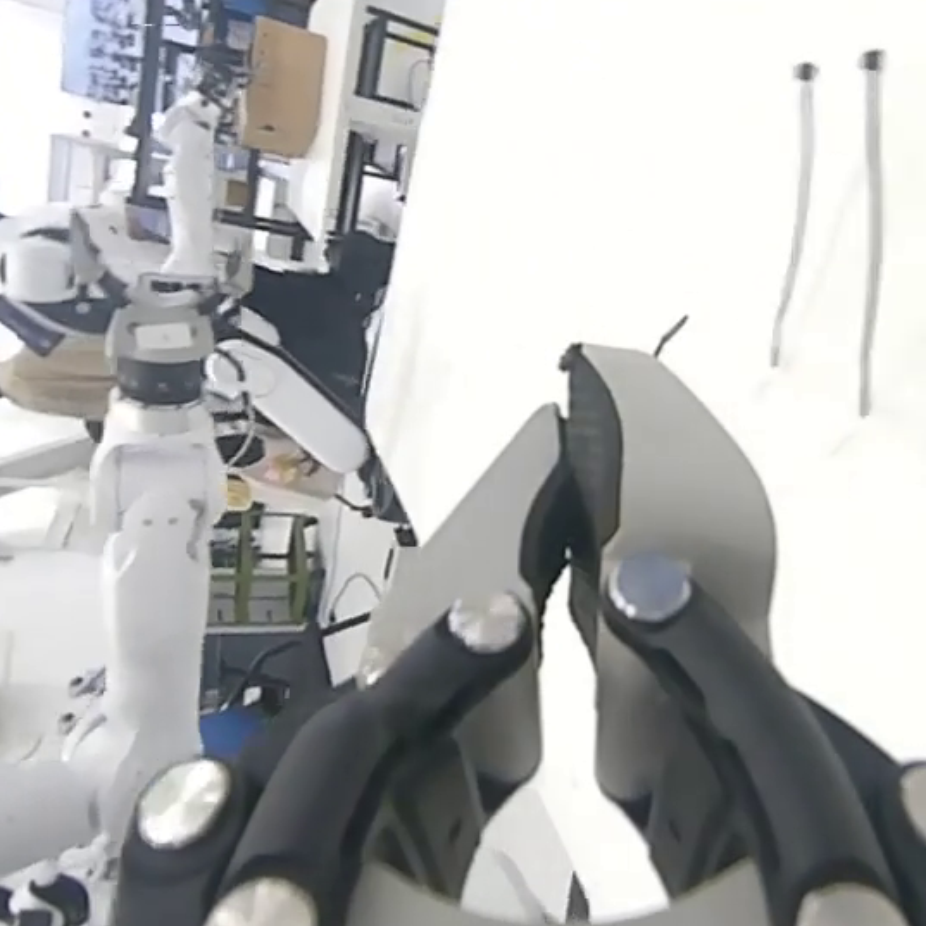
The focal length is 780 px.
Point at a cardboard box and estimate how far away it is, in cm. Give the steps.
Pixel: (285, 80)
Edges: (272, 155), (295, 27)
Apparent span = √((295 - 272)² + (155 - 27)²) = 130 px
Real span ≈ 29.3 cm
Depth = focal length × real span / apparent span = 780 × 29.3 / 130 = 175.8 cm
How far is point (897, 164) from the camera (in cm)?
24.0
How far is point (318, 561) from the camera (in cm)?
472.2
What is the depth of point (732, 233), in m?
0.309
